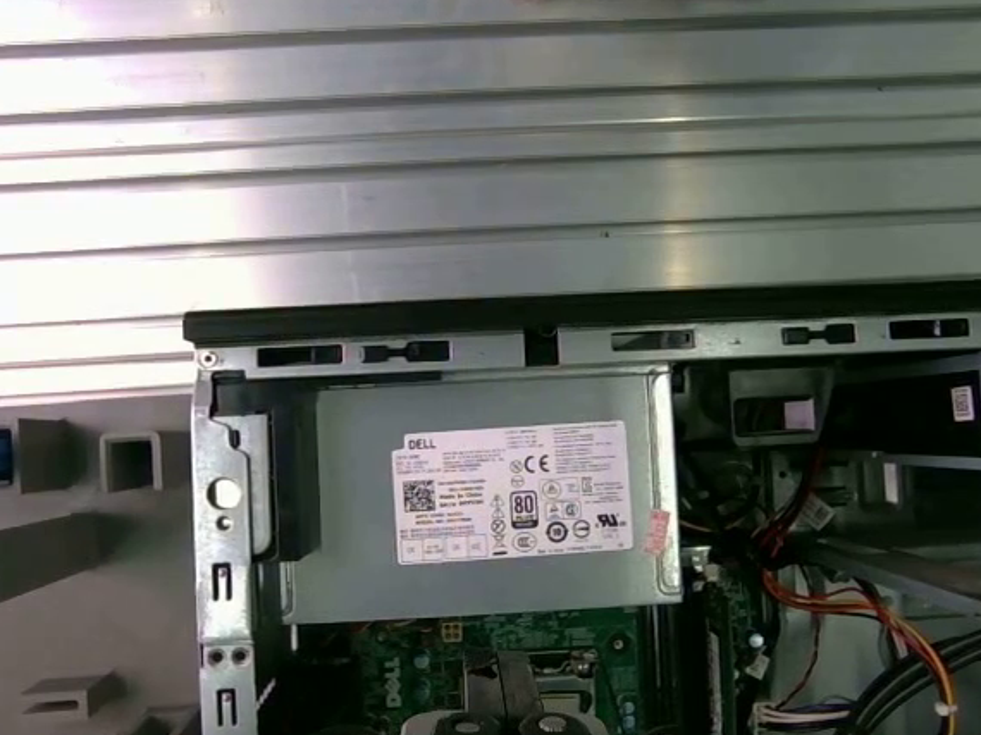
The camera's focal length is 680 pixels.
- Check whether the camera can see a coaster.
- nope
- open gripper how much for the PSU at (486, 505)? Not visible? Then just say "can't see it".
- ~3.0 inches
